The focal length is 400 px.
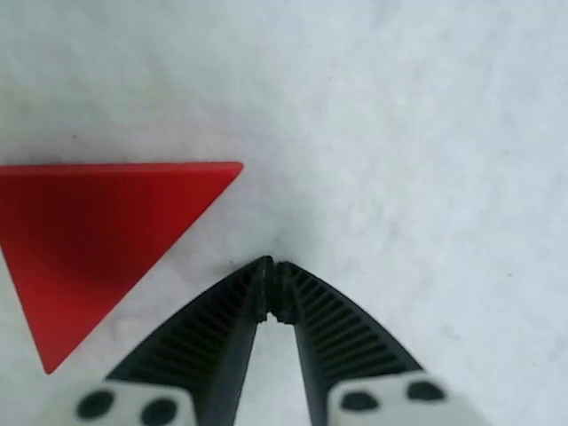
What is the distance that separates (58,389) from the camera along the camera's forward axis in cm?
14.0

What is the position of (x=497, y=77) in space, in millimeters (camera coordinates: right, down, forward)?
(47, -31, 93)

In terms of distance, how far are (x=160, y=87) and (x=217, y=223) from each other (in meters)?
0.038

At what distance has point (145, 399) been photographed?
7.0 centimetres

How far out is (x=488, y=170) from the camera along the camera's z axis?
0.333ft

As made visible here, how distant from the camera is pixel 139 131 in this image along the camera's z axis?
10.2 cm

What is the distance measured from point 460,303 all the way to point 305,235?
0.050 metres

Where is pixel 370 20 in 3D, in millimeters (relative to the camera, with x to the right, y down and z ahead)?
(17, -43, 89)

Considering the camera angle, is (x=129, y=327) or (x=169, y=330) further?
(x=129, y=327)

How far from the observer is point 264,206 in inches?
4.27

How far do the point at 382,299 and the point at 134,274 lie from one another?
0.237ft

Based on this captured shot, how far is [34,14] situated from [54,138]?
2.9 centimetres

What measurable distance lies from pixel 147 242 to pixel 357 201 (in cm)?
5.8

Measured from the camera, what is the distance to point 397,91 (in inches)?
3.74

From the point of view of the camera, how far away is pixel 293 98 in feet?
0.317

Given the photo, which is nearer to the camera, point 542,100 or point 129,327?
point 542,100

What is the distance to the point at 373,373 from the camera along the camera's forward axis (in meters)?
0.080

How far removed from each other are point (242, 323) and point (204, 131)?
48 mm

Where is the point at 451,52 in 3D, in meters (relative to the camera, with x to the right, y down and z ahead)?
(0.036, -0.036, 0.091)

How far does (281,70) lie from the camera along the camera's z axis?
0.094 m

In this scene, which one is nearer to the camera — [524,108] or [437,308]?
[524,108]
